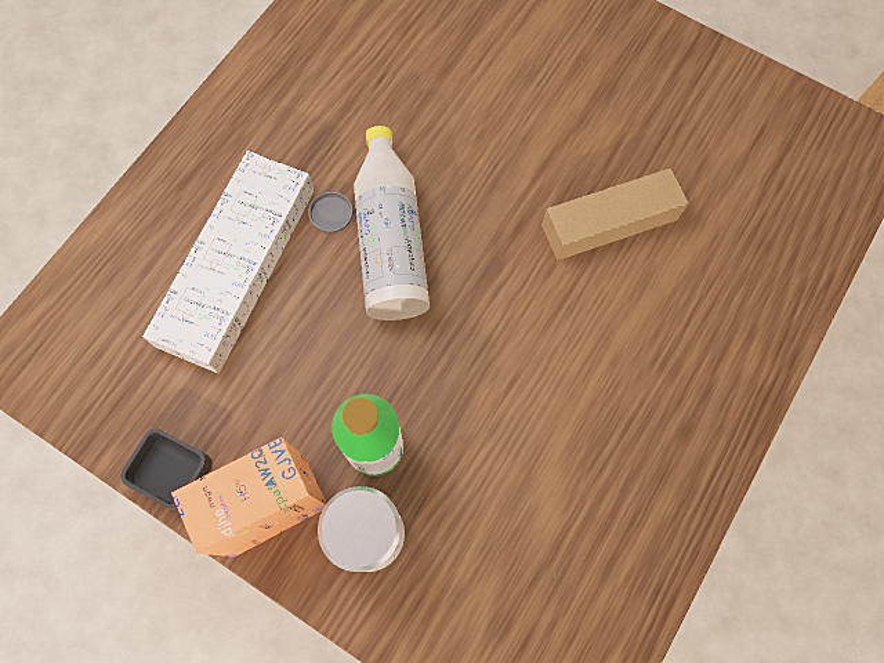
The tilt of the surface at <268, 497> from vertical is 90 degrees.
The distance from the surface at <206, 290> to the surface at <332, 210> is 17.5 cm.
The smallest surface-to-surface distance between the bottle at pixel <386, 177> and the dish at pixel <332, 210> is 1.3 cm.
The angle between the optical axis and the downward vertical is 18 degrees.
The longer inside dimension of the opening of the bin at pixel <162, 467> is 6.2 cm.
